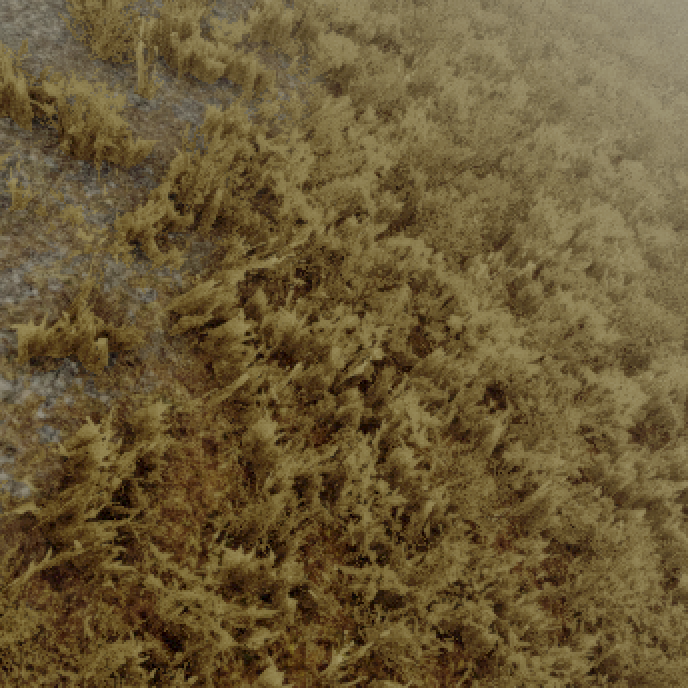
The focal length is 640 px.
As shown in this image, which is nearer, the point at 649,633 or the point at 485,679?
the point at 485,679

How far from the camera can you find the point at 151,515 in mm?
3437

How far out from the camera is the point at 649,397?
5.35 meters

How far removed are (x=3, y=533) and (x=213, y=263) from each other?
2.08m

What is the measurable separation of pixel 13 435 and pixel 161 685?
1339mm

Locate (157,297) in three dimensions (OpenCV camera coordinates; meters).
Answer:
(-1.16, -0.32, 4.02)

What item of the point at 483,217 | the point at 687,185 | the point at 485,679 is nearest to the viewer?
the point at 485,679

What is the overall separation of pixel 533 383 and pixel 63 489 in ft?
10.8

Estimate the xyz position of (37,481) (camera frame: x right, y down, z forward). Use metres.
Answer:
(-1.46, 0.63, 3.17)

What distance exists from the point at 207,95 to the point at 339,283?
7.20 feet

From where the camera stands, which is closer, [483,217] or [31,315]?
[31,315]

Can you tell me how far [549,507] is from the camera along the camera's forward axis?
426cm

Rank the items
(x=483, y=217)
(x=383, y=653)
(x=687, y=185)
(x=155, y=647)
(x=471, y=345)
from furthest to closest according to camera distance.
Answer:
(x=687, y=185)
(x=483, y=217)
(x=471, y=345)
(x=383, y=653)
(x=155, y=647)

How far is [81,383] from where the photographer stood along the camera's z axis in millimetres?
3501

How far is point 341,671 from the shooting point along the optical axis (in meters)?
3.45

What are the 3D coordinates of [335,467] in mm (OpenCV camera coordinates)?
(-48, 692, 3828)

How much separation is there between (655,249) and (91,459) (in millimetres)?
6291

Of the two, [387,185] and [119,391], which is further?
[387,185]

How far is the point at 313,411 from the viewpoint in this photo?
4.17m

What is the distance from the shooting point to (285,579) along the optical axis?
10.8 feet

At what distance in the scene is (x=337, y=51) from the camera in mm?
5921

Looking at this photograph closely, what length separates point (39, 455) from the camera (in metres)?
3.22

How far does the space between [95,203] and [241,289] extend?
1102 millimetres
